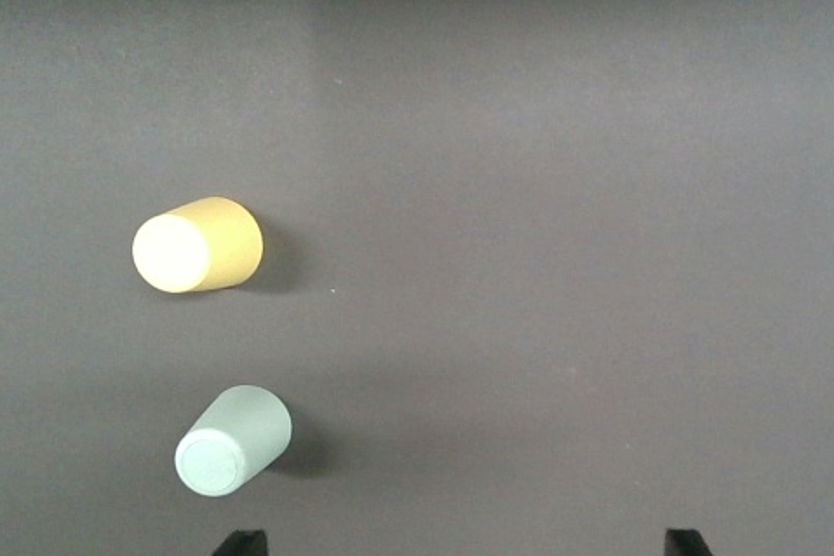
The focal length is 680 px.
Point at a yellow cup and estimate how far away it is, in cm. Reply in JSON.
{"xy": [204, 244], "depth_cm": 48.8}
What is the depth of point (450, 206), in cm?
56.1
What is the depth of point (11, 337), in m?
0.585
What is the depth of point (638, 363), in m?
0.590
